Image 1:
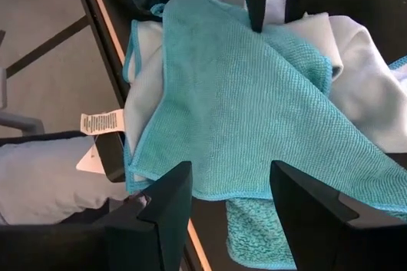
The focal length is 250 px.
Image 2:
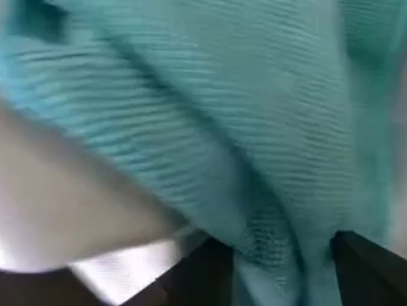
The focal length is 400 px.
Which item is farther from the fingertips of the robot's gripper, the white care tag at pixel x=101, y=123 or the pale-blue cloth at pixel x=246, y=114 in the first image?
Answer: The white care tag
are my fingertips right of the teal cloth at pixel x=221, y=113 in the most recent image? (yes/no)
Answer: Yes
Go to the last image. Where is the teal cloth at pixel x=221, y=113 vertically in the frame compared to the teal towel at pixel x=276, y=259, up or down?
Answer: Up
